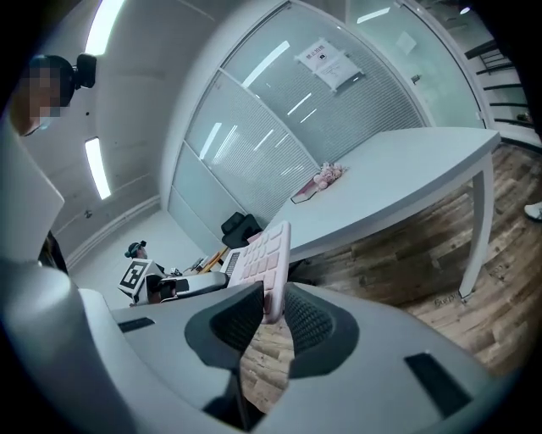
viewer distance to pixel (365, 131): 33.9 inches
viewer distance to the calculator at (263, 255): 5.5 inches
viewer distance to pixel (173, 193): 94.6 inches
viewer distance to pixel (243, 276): 5.8 inches
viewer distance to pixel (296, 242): 15.7 inches
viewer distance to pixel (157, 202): 112.3 inches
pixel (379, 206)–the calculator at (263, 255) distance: 10.9 inches
